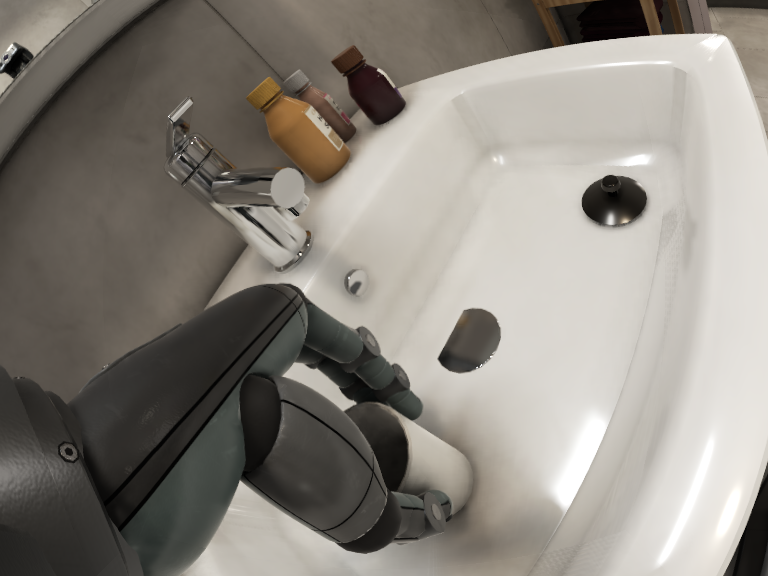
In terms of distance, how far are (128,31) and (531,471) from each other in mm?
598

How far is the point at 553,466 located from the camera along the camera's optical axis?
186 millimetres

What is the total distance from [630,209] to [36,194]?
0.59m

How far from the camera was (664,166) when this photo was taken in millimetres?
238

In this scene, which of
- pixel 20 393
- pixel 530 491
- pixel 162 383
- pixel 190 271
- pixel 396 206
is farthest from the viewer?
pixel 190 271

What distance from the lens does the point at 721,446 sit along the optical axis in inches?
2.97

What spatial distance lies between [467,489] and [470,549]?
42mm

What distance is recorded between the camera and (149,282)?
37.0cm

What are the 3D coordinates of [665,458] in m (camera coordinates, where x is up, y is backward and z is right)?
(-0.061, -0.089, 0.100)

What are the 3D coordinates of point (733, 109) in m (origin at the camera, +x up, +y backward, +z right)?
(0.113, -0.127, 0.221)

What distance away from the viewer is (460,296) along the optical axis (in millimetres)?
313

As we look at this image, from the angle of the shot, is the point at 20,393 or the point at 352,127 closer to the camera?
the point at 20,393

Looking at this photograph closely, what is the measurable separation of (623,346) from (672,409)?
0.367 ft

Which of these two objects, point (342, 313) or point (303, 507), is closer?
point (303, 507)

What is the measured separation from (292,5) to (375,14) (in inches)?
6.48

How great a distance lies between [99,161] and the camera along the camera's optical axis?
30.2cm

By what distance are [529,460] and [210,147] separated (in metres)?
0.33

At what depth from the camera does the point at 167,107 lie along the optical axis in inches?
13.44

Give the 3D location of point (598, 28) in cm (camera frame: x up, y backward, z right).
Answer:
(74.9, -70.8, 61.9)

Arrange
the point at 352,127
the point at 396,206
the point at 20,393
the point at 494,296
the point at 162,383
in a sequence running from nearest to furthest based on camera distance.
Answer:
the point at 20,393 → the point at 162,383 → the point at 494,296 → the point at 396,206 → the point at 352,127

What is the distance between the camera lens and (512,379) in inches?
9.47

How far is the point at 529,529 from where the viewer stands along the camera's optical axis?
0.17 m

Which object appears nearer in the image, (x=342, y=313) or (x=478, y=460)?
(x=478, y=460)
